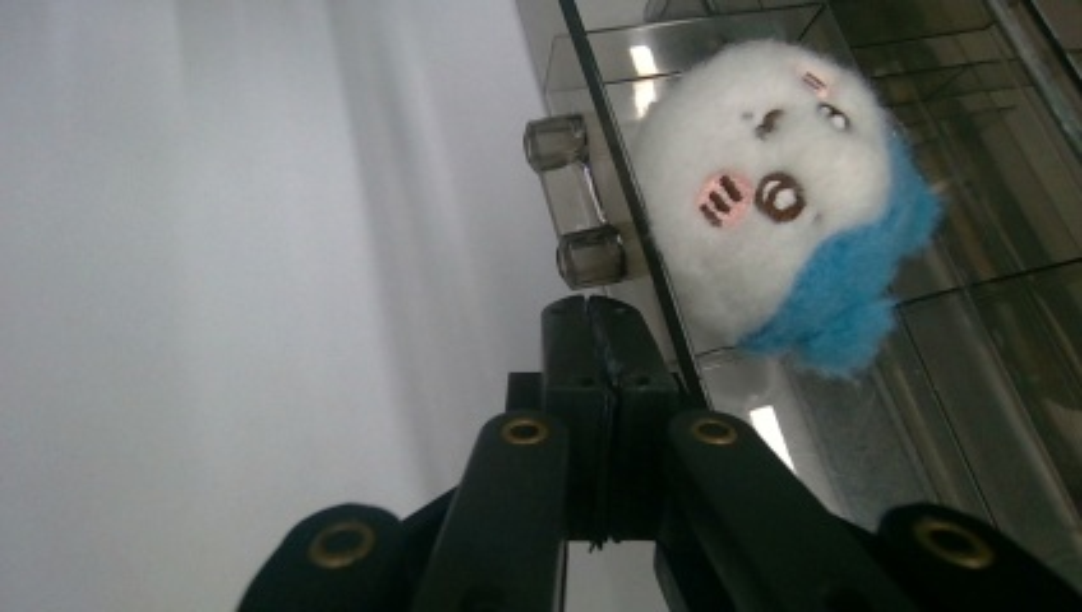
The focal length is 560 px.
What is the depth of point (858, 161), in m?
0.094
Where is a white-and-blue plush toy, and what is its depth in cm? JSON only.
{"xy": [794, 207], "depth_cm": 9.2}
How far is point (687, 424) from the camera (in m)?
0.073
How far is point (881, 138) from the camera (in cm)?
9.8
